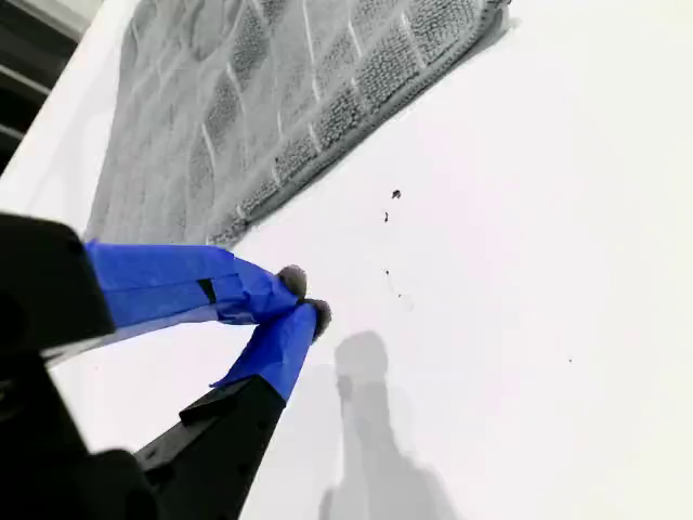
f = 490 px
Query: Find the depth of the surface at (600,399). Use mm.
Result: Around 118mm.
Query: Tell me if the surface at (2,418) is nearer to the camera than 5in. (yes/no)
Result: Yes.
